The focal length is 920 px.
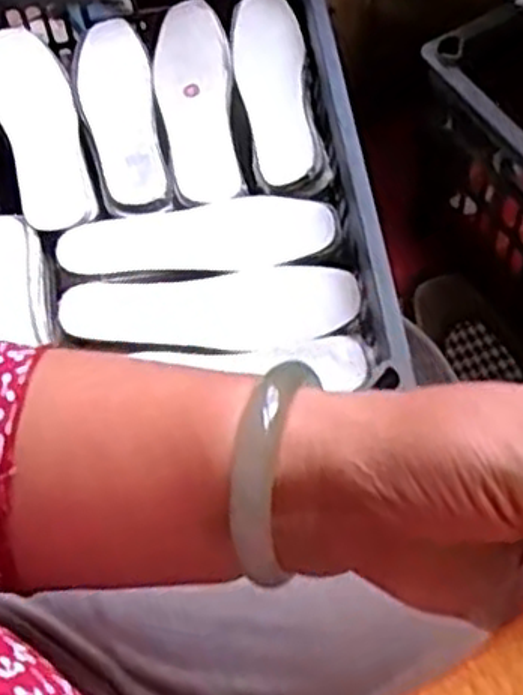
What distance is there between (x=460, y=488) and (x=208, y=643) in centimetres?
18.3

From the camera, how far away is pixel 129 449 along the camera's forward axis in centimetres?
31.7

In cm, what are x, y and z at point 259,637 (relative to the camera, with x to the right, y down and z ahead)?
(-0.2, 12.0, 40.6)

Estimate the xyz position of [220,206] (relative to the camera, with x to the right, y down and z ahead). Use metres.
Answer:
(-0.035, -0.120, 0.772)

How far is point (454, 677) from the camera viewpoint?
29.6cm

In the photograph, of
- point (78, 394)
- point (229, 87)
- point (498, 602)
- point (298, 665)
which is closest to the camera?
point (498, 602)

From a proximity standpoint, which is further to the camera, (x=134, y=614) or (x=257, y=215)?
(x=257, y=215)

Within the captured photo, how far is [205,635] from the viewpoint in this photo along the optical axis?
41.0cm

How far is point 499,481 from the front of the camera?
26.2cm

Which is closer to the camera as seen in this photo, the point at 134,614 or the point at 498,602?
the point at 498,602

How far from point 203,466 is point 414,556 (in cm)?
7.1

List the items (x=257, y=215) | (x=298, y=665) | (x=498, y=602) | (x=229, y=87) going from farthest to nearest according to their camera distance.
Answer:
1. (x=229, y=87)
2. (x=257, y=215)
3. (x=298, y=665)
4. (x=498, y=602)

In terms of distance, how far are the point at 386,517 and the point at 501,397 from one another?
1.94 inches

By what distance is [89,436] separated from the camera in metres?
0.32

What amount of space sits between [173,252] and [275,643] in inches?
16.00

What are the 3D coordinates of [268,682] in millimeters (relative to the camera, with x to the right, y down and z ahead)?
(2, 136, 398)

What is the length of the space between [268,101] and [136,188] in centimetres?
14.8

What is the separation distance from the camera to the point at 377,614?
15.53 inches

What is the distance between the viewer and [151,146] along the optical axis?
0.81m

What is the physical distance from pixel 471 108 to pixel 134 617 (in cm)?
52.9

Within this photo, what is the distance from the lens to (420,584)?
0.30 m

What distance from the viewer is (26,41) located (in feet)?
2.86
